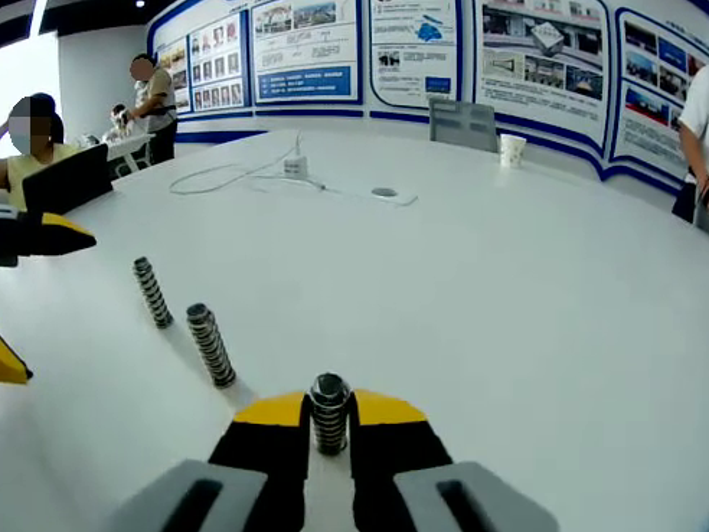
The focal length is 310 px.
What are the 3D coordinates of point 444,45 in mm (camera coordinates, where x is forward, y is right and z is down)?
(1577, 642, -1461)

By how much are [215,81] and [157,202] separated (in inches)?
125.47

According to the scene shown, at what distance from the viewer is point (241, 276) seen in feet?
0.866

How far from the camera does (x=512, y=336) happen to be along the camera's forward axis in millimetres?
204

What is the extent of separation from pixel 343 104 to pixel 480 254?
7.507ft

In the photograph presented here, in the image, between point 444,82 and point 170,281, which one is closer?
point 170,281

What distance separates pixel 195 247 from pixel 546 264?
39.5cm

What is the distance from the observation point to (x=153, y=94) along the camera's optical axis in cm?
159.7

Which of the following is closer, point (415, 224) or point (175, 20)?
point (415, 224)

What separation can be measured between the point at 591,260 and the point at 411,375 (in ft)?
0.995

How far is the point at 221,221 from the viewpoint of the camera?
0.366 metres

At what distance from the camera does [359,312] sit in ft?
0.752

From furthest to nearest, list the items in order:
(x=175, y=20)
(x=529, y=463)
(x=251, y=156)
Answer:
1. (x=175, y=20)
2. (x=251, y=156)
3. (x=529, y=463)

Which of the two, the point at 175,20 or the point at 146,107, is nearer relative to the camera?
the point at 146,107

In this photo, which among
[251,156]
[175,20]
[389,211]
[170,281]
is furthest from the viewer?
[175,20]

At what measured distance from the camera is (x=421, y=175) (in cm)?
56.1

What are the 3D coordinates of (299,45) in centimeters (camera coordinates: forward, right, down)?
(205.1, -43.9, -187.4)

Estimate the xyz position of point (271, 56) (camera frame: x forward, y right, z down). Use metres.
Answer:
(2.225, -0.730, -1.917)

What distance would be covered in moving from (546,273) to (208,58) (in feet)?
12.277

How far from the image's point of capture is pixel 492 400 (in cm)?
15.9

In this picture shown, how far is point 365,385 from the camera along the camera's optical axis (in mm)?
171

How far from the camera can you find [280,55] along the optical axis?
2182mm

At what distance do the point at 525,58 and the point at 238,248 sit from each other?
206.9cm
